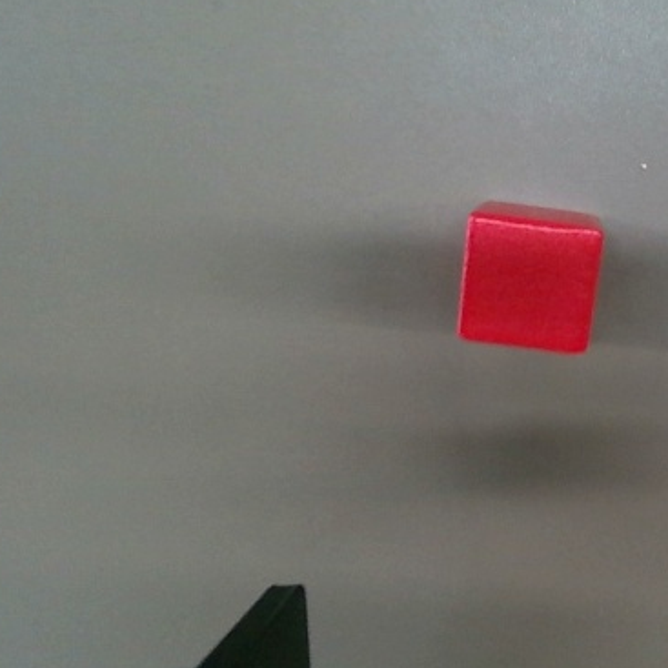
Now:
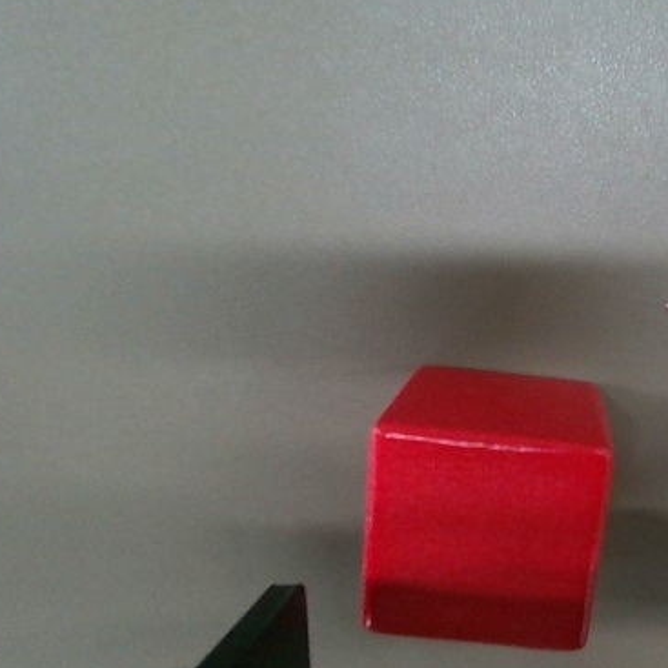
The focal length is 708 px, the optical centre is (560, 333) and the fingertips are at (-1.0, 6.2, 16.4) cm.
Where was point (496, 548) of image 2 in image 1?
[535, 287]
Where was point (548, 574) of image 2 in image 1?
[565, 303]
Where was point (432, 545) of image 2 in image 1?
[499, 285]
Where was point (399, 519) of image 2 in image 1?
[481, 269]
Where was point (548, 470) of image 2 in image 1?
[566, 242]
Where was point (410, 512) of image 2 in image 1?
[488, 265]
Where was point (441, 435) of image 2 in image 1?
[507, 221]
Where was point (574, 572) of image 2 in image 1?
[580, 302]
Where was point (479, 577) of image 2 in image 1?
[526, 304]
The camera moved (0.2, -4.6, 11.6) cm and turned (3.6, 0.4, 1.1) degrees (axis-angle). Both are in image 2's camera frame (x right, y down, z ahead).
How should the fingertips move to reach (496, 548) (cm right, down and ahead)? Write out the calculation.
Match in image 1: (535, 287)
Lens distortion: small
Corrected for the turn = (535, 287) rotated by (-3.6, -0.4, -1.1) degrees = (530, 332)
Disparity in y = 332 - 548 = -216 px
Pixels from centre = 332 - 333 = -1 px
Depth = (focal length * move down - pixels from centre * move ahead) / disparity = (708 * (-4.6) - (-1) * 11.6) / (-216) = (-3256.8 - (-11.6)) / (-216) = -3245.2 / (-216) = 15.0 cm
Right of the camera = (x - centre x) * depth / focal length = (496 - 560) * 15.0 / 708 = -1.4 cm
Down from the camera = (y - centre y) * depth / focal length = (548 - 333) * 15.0 / 708 = 4.6 cm
From the fingertips = (right, down, depth) - fingertips = (-1.4, 4.6, 15.0) - (-1.0, 6.2, 16.4) = (-0.4, -1.6, -1.4) cm
Between the fingers? maybe
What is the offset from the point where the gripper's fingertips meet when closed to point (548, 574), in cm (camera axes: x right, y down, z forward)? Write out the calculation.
Match in image 1: (565, 303)
Lens distortion: small
Corrected for the turn = (565, 303) rotated by (-3.6, -0.4, -1.1) degrees = (560, 347)
Disparity in y = 347 - 574 = -227 px
Pixels from centre = 347 - 333 = 14 px
Depth = (focal length * move down - pixels from centre * move ahead) / disparity = (708 * (-4.6) - 14 * 11.6) / (-227) = (-3256.8 - 162.4) / (-227) = -3419.2 / (-227) = 15.1 cm
Right of the camera = (x - centre x) * depth / focal length = (548 - 560) * 15.1 / 708 = -0.3 cm
Down from the camera = (y - centre y) * depth / focal length = (574 - 333) * 15.1 / 708 = 5.1 cm
From the fingertips = (right, down, depth) - fingertips = (-0.3, 5.1, 15.1) - (-1.0, 6.2, 16.4) = (0.7, -1.1, -1.3) cm
Between the fingers? maybe
